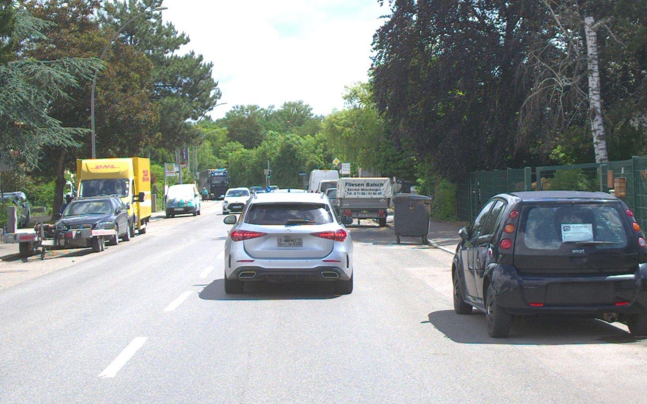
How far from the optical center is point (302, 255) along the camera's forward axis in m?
17.7

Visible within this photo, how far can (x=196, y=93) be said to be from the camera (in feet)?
241

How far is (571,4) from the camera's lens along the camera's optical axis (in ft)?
131

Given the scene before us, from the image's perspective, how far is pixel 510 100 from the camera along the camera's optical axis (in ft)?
136

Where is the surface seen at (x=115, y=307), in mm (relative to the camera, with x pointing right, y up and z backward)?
(-2694, -1350, -17323)

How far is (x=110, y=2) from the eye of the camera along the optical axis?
66.8 metres

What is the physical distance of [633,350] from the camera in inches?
494

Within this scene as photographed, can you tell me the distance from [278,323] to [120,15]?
55380mm

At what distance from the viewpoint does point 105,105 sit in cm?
6115

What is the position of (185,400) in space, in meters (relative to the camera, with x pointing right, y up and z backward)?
(-0.97, -1.40, -9.50)

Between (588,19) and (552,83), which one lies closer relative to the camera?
(588,19)

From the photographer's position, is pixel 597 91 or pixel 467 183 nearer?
pixel 597 91

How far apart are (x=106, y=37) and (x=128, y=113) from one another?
3.79 metres

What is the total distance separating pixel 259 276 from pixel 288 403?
325 inches

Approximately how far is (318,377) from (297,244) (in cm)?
725

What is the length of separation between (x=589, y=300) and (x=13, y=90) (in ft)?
91.6

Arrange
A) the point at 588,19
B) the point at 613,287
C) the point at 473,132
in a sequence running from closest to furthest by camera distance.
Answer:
the point at 613,287 < the point at 588,19 < the point at 473,132

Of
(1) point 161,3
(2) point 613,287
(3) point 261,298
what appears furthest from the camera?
(1) point 161,3

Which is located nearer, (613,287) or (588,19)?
(613,287)

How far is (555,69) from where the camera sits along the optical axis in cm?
3885

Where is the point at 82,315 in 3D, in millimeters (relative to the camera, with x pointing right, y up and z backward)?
(-2920, -1371, -16246)

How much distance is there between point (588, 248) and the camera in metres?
13.1

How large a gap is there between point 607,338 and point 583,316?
1.11 ft
